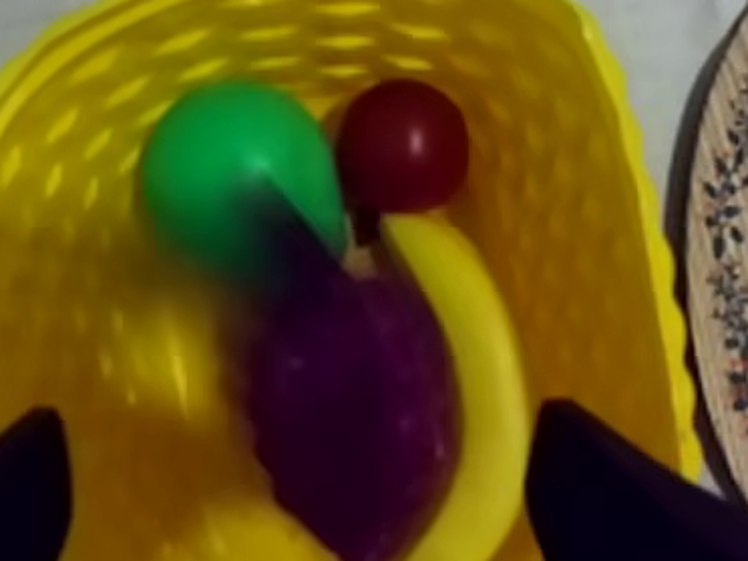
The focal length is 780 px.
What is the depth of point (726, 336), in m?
0.260
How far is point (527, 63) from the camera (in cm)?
21.6
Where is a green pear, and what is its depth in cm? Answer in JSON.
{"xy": [220, 183], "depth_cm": 24.1}
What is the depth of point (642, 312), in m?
0.191
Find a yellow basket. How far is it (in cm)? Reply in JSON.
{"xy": [113, 33], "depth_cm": 21.5}
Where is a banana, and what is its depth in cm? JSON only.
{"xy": [477, 344], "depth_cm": 25.8}
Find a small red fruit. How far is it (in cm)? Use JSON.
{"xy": [403, 143], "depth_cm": 25.7}
